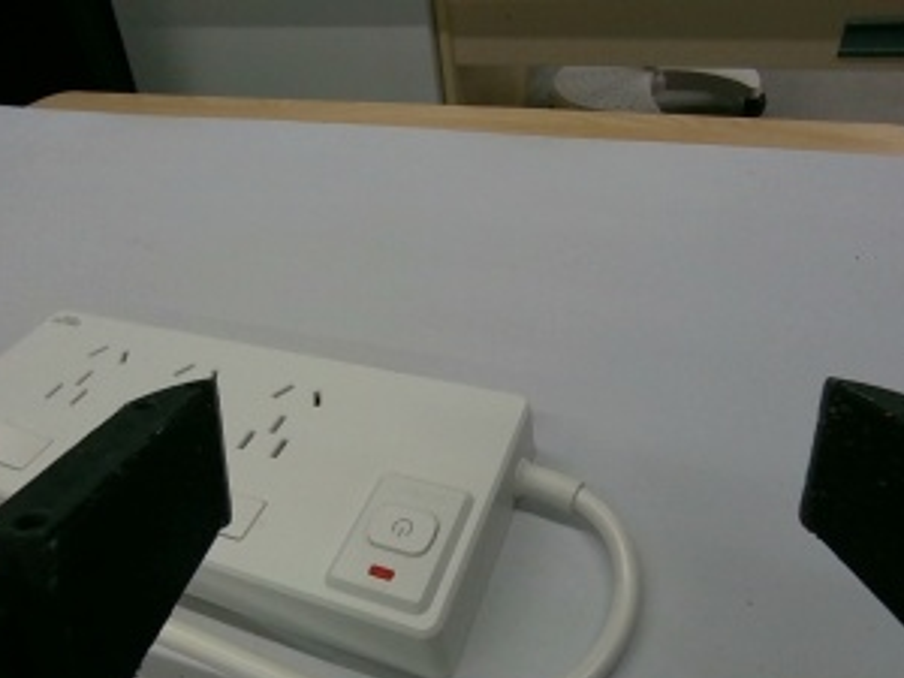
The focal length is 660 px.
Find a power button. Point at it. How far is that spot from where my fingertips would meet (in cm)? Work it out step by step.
Where the fingertips would meet: pixel (505, 399), depth ≈ 11.2 cm
Power button: pixel (405, 525), depth ≈ 17.7 cm
Ahead = object depth − fingertip depth = 17.7 − 11.2 = 6.5 cm
Right of the fingertips ≈ -2.2 cm
Down from the fingertips ≈ 3.8 cm
Straight-line distance = √(ahead² + right² + down²) = √(6.5² + (-2.2)² + 3.8²) = 7.8 cm
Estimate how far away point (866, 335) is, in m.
0.249
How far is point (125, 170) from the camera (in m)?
0.457
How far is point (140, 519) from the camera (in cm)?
7.2
